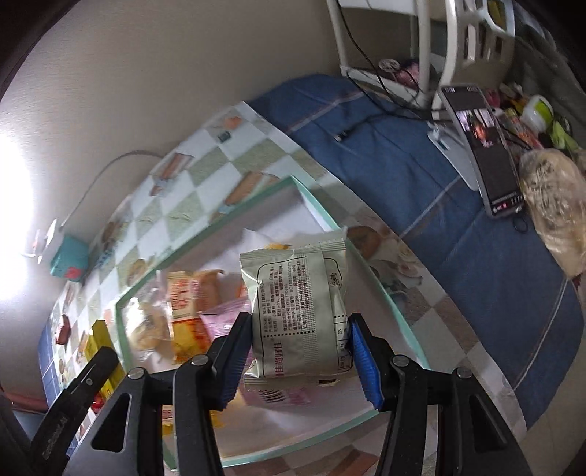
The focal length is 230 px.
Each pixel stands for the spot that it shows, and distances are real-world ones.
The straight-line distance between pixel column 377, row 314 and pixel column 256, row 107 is 0.393 m.
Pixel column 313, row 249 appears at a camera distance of 0.132 m.
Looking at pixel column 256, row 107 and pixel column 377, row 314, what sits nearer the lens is pixel column 377, row 314.
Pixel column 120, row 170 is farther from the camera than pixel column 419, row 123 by 0.057 m.
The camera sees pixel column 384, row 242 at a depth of 0.204 m.
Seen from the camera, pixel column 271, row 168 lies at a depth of 0.269 m.
